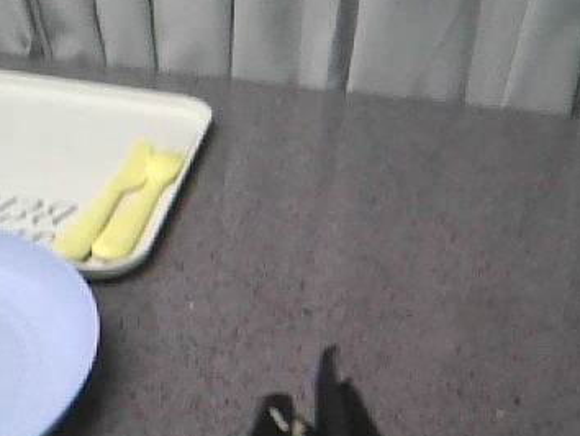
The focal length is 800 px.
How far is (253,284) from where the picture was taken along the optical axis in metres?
0.490

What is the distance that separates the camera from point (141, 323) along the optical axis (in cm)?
45.0

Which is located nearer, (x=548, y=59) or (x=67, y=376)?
(x=67, y=376)

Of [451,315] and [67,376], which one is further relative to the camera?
[451,315]

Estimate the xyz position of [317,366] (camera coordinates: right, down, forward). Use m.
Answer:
(0.015, 0.080, 0.434)

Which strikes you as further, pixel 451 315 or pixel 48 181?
pixel 48 181

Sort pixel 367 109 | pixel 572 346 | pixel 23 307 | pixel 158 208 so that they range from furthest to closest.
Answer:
1. pixel 367 109
2. pixel 158 208
3. pixel 572 346
4. pixel 23 307

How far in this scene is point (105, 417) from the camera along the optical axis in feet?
1.279

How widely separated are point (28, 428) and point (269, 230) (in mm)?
226

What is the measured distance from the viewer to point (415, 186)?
24.35 inches

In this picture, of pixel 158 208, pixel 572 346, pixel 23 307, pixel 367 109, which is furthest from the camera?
pixel 367 109

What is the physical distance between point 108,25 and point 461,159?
1.153 feet

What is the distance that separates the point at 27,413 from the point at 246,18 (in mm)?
471

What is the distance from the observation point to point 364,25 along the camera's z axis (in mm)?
742

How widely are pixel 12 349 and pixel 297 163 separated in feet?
0.933

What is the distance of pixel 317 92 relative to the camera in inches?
30.10

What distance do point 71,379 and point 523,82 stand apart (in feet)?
1.760

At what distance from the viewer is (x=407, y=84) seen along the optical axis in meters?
0.773

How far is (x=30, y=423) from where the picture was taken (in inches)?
14.39

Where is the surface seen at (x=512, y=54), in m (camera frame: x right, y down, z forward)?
(0.204, -0.150, 0.747)

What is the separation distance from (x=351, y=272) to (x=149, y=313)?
0.132m

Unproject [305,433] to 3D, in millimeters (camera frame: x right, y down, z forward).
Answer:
(2, 26, 99)

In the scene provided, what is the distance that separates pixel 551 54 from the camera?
29.22 inches
